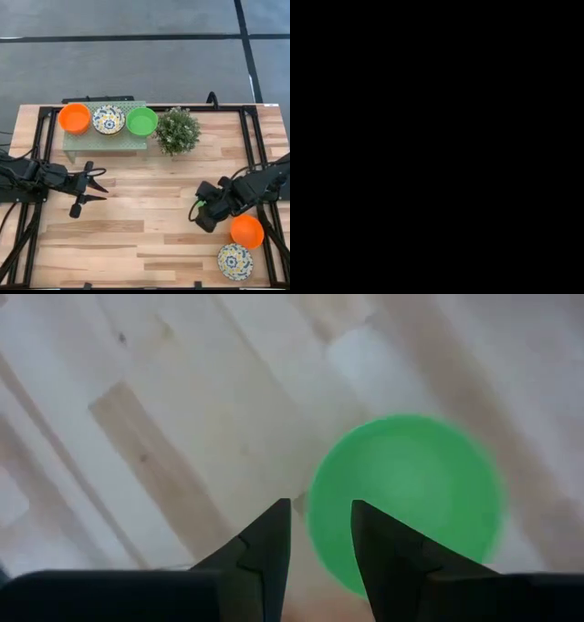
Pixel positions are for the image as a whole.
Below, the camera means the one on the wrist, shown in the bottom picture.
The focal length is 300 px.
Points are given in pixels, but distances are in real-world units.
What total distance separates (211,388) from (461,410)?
18.7cm

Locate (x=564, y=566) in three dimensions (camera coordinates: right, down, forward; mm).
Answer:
(200, 78, 217)

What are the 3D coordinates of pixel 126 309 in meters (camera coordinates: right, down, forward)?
(-0.130, -0.118, 0.228)

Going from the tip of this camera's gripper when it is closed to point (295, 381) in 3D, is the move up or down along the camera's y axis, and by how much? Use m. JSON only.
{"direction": "up", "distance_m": 0.078}

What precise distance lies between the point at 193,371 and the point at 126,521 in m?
0.133

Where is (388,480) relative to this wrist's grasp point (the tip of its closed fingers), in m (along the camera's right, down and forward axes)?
(0.054, -0.006, 0.091)

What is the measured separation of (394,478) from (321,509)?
55mm

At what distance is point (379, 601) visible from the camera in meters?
0.080

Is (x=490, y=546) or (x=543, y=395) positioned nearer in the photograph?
(x=490, y=546)

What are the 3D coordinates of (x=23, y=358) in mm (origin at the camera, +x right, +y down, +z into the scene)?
(-216, -83, 237)

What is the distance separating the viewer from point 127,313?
0.228 metres

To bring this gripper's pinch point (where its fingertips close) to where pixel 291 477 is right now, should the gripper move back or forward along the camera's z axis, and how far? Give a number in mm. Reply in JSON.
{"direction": "forward", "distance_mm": 119}

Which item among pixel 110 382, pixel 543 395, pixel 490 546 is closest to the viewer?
pixel 490 546

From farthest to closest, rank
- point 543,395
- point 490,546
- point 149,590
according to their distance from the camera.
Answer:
point 543,395, point 490,546, point 149,590

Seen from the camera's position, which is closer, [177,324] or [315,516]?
[315,516]

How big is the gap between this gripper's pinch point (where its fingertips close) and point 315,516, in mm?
81

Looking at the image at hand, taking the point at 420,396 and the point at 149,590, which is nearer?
the point at 149,590

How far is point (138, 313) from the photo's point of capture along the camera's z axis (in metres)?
0.228

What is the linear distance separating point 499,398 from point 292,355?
15.4 centimetres

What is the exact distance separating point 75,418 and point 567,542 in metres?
0.389

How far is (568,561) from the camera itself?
21.7 cm

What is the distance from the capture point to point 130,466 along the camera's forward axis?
0.776 feet

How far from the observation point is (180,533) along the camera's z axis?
23.7 centimetres

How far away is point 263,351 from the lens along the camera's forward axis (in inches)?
8.77

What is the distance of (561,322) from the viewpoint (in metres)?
0.207

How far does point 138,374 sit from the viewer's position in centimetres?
23.1

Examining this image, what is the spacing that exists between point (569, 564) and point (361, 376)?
0.677 feet
